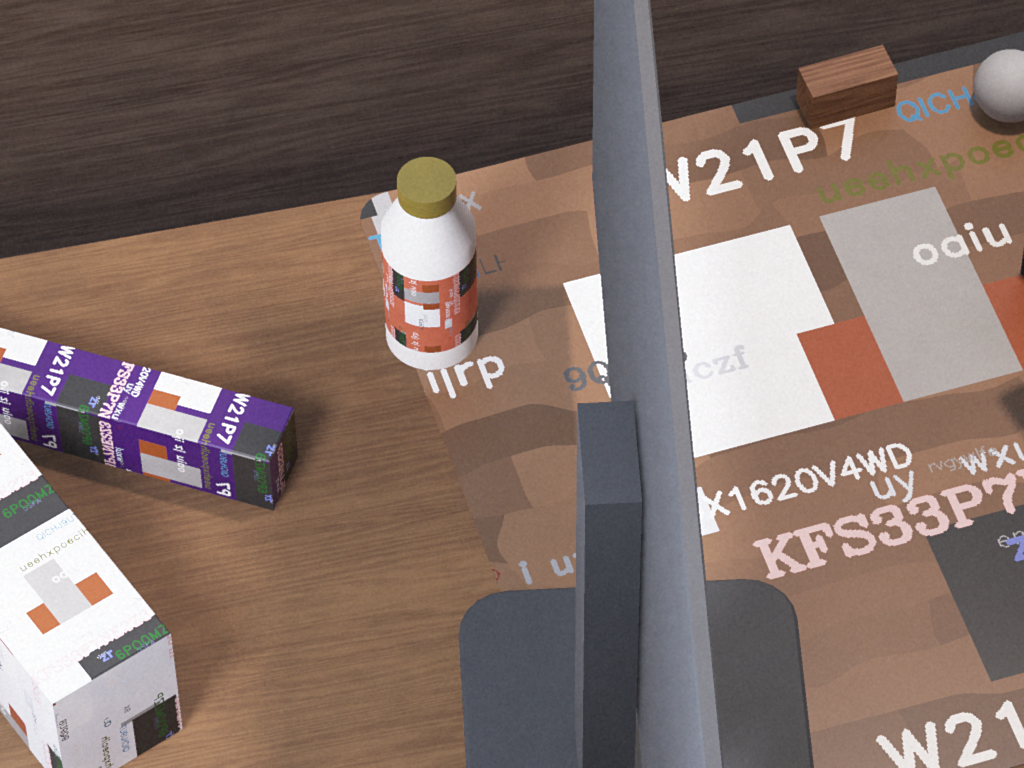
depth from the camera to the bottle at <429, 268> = 2.32 m
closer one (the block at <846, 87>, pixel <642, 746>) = Pixel <642, 746>
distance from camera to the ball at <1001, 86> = 2.46 m
